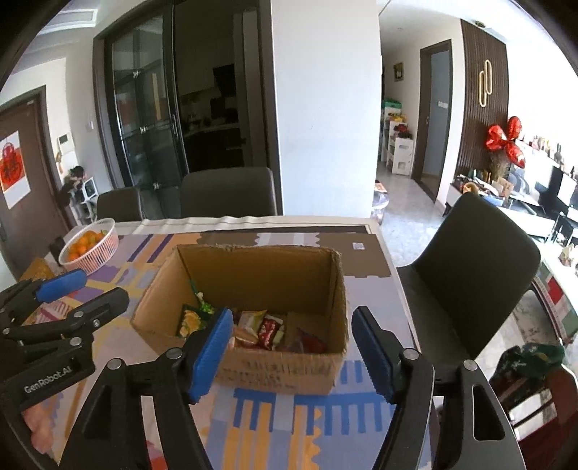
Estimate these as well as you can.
camera range to pixel (x=210, y=82)	254.3cm
distance pixel (x=361, y=134) to pixel (x=310, y=224)	85.2cm
pixel (x=449, y=156) depth (from camera)	183.2cm
